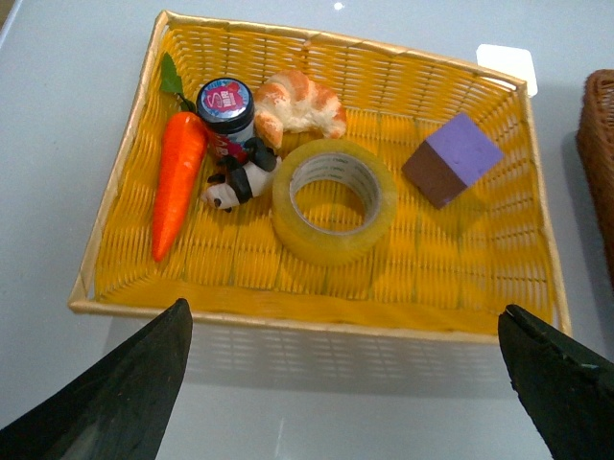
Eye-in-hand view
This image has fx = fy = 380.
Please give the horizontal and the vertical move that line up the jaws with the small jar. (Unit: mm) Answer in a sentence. In the plane normal to the approach direction, the tool must move to align with the small jar by 73 millimeters to the left and 5 millimeters up.
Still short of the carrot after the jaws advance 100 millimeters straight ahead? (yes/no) Yes
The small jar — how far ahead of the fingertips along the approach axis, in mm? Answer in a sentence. Projected onto the approach axis, the distance from the fingertips to the small jar comes to 240 millimeters.
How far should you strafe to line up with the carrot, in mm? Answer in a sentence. I need to move sideways to line up with the carrot, and the move is 120 millimeters to the left.
